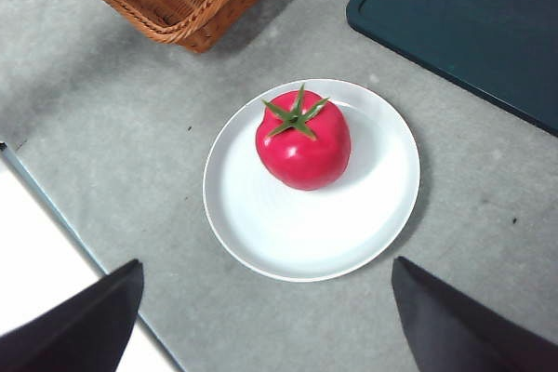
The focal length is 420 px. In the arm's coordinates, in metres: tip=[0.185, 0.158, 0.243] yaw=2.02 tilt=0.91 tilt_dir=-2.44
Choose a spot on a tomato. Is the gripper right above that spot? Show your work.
Tomato: at (304, 139)
Going straight down, the gripper lands at: (357, 348)
Error right in the picture ~ -0.018 m
Error up in the picture ~ 0.137 m
Picture right, in the arm's axes = (cos(yaw), sin(yaw)) = (cos(2.02), sin(2.02)) = (-0.434, 0.901)
Picture up, in the arm's axes = (-sin(yaw), cos(yaw)) = (-0.901, -0.434)
Move = error right * picture right + error up * picture up = -0.018 * (-0.434, 0.901) + 0.137 * (-0.901, -0.434) = (-0.116, -0.076) m
Goal = tip + move = (0.185, 0.158) + (-0.116, -0.076) = (0.069, 0.082) m
Length of the move = sqrt((-0.116)**2 + (-0.076)**2) = 0.139 m
Lined up (within 0.02 m)? 0.139 >= 0.02, so no
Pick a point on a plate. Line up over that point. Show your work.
Plate: at (270, 229)
Going straight down, the gripper lands at: (357, 348)
Error right in the picture ~ -0.064 m
Error up in the picture ~ 0.094 m
Picture right, in the arm's axes = (cos(yaw), sin(yaw)) = (cos(2.02), sin(2.02)) = (-0.434, 0.901)
Picture up, in the arm's axes = (-sin(yaw), cos(yaw)) = (-0.901, -0.434)
Move = error right * picture right + error up * picture up = -0.064 * (-0.434, 0.901) + 0.094 * (-0.901, -0.434) = (-0.057, -0.098) m
Goal = tip + move = (0.185, 0.158) + (-0.057, -0.098) = (0.128, 0.060) m
Length of the move = sqrt((-0.057)**2 + (-0.098)**2) = 0.113 m
Lined up before the move (within 0.02 m)? 0.113 >= 0.02, so no
